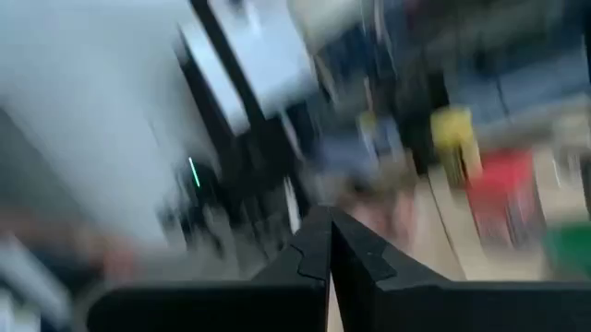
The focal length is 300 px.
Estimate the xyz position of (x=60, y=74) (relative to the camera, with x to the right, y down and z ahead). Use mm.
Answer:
(-1312, -507, 1607)

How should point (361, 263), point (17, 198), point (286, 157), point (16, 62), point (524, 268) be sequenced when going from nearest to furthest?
point (361, 263)
point (524, 268)
point (286, 157)
point (16, 62)
point (17, 198)

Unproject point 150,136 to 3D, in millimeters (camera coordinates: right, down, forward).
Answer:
(-896, -181, 1758)

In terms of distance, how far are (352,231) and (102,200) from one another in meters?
2.10

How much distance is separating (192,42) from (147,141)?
1141 millimetres

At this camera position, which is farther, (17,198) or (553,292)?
(17,198)

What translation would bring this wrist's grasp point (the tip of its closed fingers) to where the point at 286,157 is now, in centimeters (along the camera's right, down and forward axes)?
(-5.5, -4.9, 78.3)

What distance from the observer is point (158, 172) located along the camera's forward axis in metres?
1.81

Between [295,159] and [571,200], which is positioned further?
[295,159]

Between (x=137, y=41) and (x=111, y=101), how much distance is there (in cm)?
37.2

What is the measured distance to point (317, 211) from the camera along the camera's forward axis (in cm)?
9.9

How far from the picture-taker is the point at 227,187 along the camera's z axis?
927 millimetres

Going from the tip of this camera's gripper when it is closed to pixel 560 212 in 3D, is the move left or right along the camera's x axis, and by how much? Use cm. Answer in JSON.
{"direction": "right", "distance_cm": 25.7}

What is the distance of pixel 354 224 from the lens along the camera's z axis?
8.8 cm

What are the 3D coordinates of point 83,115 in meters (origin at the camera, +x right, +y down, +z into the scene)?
(-1.232, -0.292, 1.671)

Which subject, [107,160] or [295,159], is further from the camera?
[107,160]

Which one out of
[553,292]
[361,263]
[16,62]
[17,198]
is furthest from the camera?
[17,198]

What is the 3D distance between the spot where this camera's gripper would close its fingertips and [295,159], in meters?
0.79

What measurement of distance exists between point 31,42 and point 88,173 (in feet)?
2.41

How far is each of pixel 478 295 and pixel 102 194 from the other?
84.10 inches

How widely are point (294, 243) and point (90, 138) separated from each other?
204.3cm

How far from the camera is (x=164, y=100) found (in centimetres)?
172.7

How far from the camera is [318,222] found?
0.09m

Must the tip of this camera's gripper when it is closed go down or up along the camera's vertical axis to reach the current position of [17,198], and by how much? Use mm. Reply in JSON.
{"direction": "down", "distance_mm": 159}

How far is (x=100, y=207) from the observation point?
70.65 inches

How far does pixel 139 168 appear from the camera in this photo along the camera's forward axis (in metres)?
1.79

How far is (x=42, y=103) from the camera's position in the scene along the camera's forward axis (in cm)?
161.9
